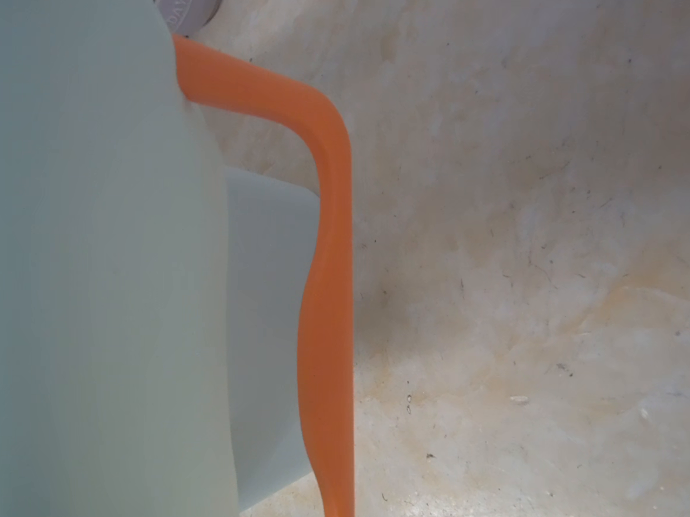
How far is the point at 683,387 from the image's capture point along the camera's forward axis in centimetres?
16.9

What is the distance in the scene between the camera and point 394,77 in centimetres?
26.8

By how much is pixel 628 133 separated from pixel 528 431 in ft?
0.477

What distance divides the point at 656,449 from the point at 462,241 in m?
0.131

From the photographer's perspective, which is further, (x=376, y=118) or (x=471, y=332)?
(x=376, y=118)

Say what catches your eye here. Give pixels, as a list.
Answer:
- handle [326,299]

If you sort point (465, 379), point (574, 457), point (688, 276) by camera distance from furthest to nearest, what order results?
point (465, 379), point (574, 457), point (688, 276)

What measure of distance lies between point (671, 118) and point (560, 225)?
0.058 metres

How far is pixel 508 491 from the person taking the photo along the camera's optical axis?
0.213 meters

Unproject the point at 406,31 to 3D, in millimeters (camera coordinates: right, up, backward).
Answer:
(39, 131, -263)

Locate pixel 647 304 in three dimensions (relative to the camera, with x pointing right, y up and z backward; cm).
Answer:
(13.7, -2.0, -17.8)

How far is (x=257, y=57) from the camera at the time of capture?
1.175ft

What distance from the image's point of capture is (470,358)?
0.754 ft

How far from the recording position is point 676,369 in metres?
0.170

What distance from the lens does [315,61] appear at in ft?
1.032

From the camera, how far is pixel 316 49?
31.3 centimetres

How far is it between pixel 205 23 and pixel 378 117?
220 mm

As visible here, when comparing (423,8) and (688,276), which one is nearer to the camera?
(688,276)
